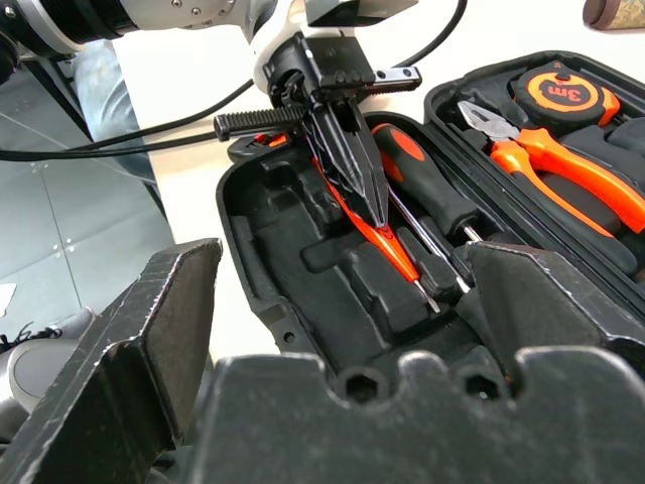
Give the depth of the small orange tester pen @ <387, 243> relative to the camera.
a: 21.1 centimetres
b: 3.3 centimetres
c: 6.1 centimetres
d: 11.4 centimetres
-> a
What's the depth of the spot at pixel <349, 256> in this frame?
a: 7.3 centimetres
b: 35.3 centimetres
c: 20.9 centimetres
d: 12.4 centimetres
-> c
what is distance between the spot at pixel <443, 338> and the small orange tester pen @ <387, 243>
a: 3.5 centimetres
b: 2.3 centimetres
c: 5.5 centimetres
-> c
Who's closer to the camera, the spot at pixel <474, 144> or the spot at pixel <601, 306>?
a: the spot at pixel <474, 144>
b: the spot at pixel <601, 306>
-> b
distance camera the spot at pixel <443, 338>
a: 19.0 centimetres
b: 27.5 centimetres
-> a
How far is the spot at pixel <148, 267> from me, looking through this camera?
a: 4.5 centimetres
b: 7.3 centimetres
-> b
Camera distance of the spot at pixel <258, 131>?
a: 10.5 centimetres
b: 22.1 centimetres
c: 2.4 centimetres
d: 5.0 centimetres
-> b
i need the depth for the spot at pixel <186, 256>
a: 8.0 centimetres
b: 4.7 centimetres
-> a
